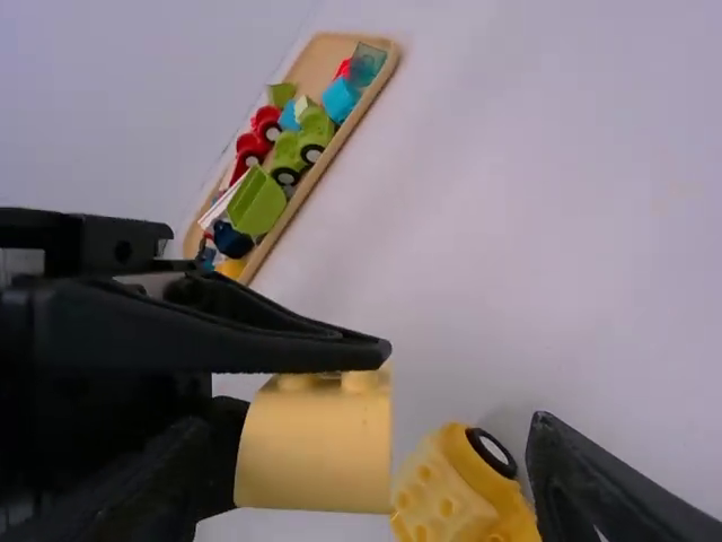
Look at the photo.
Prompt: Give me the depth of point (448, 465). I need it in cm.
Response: Point (448, 465) sits about 18.7 cm away.

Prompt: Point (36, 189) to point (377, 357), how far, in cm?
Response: About 82.4 cm.

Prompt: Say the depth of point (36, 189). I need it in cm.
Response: About 71.7 cm from the camera.

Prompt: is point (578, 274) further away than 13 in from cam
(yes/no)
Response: No.

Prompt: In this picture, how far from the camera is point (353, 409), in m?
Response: Somewhere near 0.102 m.

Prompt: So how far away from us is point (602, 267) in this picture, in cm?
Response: I'd estimate 21.3 cm.

